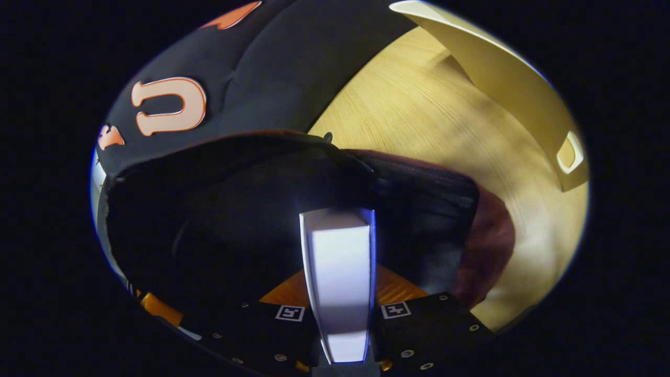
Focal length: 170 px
From where this photo was taken, how far away is the point at (322, 323)? In camera coordinates, the point at (322, 323) has a depth of 7.8 centimeters.
Estimate the true distance between the blue cover at (338, 283) and the point at (321, 241). The estimated distance from the point at (321, 241) to the blue cover at (338, 283) is 2.6 centimeters.
Checking: how far is the blue cover at (338, 283) from my camera right now? Looking through the camera, the blue cover at (338, 283) is about 7.7 centimeters away.
